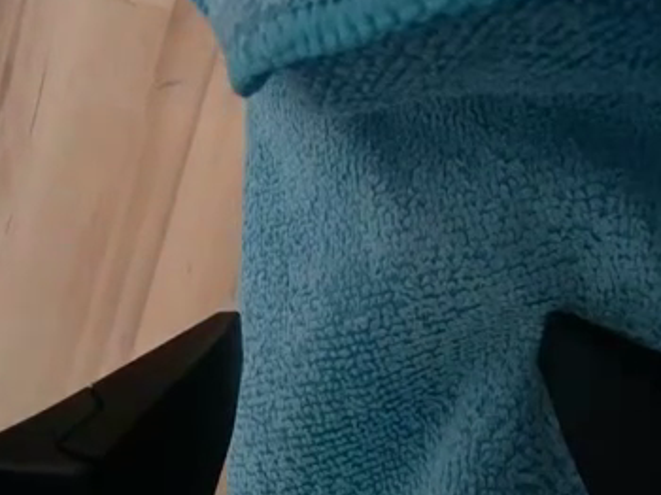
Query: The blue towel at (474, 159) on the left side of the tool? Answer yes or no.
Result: no
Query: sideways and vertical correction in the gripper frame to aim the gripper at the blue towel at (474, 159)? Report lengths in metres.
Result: You'd move 0.012 metres to the right and 0.031 metres up.
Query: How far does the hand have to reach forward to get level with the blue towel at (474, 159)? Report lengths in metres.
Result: Roughly 0.013 metres ahead of the tips.
